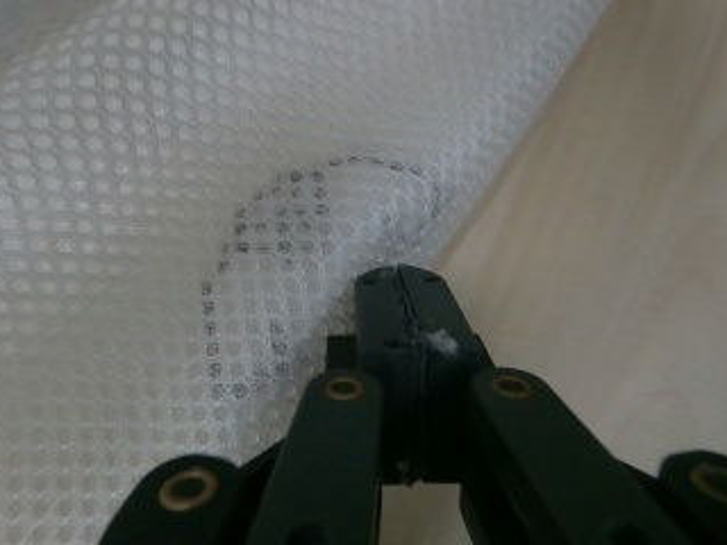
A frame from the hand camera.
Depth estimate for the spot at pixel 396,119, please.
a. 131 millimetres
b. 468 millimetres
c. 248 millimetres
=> a
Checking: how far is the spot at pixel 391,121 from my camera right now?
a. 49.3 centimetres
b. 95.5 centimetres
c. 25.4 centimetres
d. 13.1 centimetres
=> d
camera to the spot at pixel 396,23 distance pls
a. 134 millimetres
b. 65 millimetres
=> a
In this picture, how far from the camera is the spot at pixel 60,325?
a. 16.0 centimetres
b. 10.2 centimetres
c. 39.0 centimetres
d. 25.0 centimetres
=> b
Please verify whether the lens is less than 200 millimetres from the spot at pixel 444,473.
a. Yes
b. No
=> a
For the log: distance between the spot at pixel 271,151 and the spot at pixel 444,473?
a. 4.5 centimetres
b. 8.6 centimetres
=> b
